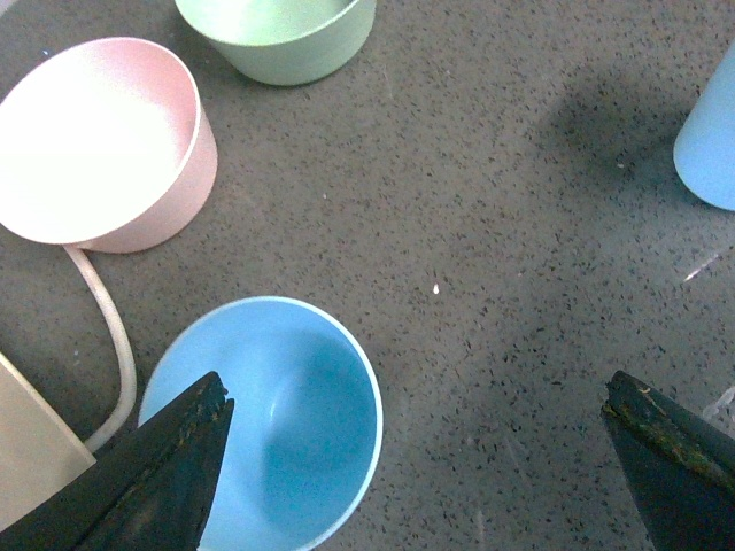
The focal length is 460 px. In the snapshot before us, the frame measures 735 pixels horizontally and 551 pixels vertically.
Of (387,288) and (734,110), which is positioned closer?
(734,110)

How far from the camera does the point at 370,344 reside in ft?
0.73

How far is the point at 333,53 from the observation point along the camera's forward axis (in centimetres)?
25.0

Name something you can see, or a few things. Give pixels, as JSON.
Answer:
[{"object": "cord", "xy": [123, 349]}]

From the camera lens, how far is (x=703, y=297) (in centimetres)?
20.6

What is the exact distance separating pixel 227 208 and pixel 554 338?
18.3 cm

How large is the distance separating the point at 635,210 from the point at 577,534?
150mm

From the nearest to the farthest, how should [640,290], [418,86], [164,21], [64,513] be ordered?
[64,513]
[640,290]
[418,86]
[164,21]

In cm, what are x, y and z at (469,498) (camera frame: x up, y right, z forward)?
(-9.4, 4.4, 19.7)

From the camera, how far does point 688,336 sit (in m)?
0.20

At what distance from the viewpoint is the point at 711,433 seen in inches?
3.05

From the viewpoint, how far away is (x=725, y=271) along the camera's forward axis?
0.682 feet

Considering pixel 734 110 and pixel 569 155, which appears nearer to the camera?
pixel 734 110

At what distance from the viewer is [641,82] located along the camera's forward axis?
0.24 metres

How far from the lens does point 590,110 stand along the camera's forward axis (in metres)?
0.24

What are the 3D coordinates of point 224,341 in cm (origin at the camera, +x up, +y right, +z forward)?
(-2.2, -5.4, 17.3)

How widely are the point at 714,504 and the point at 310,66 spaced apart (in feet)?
0.83

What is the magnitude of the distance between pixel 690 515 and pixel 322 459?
0.508ft
